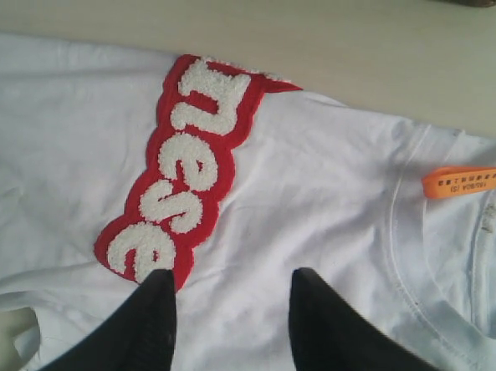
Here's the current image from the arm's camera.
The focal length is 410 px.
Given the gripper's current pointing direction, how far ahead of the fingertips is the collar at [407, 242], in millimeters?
roughly 120 mm
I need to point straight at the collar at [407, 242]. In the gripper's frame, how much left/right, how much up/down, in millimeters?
right by 107 mm, down by 47 mm
